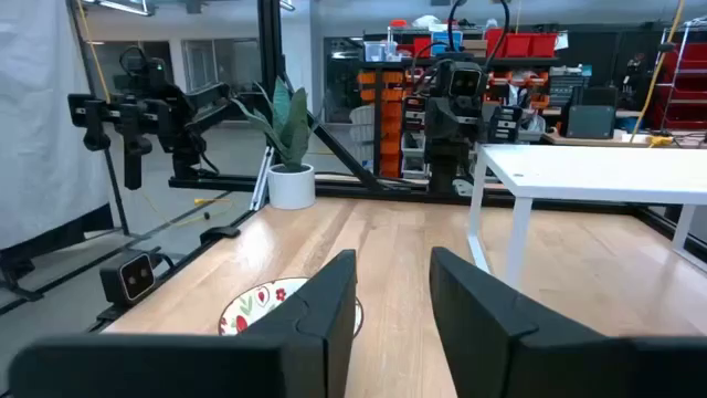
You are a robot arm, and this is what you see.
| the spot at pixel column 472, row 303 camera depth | 7.3 centimetres |
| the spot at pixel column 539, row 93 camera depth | 276.3 centimetres |
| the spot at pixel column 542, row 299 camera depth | 43.7 centimetres |
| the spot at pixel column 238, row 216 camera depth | 74.4 centimetres |
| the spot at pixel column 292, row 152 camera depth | 74.4 centimetres |
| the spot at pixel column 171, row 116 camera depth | 80.3 centimetres |
